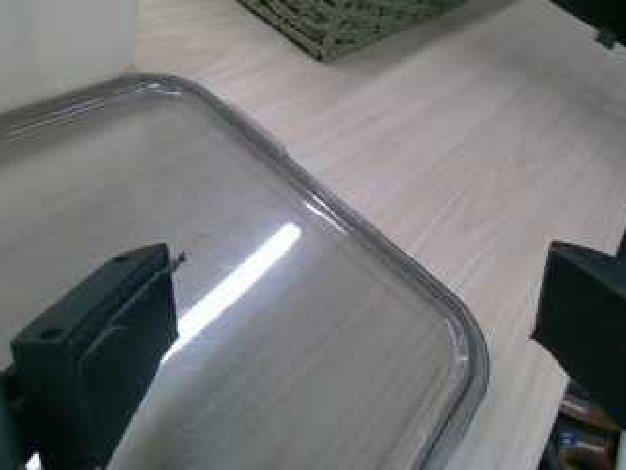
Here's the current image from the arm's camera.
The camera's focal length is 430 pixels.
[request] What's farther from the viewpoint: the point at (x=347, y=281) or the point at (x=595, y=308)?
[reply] the point at (x=347, y=281)
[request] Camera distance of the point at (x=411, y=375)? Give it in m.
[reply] 0.158 meters
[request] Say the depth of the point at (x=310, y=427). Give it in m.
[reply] 0.137 meters
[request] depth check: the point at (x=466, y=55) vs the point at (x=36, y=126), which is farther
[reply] the point at (x=466, y=55)
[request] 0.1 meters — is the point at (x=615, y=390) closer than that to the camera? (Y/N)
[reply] Y
